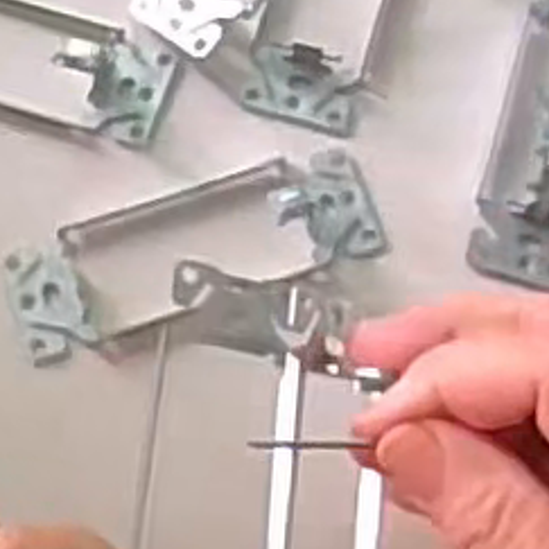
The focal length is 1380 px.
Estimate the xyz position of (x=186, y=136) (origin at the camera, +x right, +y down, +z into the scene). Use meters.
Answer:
(-0.026, -0.041, 0.410)

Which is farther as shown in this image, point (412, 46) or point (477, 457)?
point (412, 46)

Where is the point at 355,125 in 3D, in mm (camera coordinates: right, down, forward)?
(24, -44, 413)

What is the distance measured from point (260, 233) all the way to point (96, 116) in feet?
0.203

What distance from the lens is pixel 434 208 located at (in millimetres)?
404

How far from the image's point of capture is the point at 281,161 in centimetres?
40.6

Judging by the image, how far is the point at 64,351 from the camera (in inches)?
15.21

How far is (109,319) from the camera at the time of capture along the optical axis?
1.274 feet

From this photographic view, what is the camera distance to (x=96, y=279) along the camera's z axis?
39.3cm

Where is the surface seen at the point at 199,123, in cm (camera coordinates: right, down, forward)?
(-2.2, -4.5, 41.2)

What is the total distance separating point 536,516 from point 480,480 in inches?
0.56

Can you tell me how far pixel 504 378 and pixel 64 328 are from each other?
139mm

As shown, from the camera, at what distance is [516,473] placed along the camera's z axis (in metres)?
0.303

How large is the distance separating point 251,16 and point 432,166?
71mm

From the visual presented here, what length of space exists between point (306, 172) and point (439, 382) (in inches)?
4.53

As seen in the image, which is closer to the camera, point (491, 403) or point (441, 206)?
point (491, 403)

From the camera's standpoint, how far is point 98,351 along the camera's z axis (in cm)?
38.7

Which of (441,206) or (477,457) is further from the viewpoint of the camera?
(441,206)

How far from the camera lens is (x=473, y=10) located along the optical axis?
427 mm

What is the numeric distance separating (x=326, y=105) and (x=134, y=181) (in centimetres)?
6.2

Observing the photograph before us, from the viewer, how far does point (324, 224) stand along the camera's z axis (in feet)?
1.318
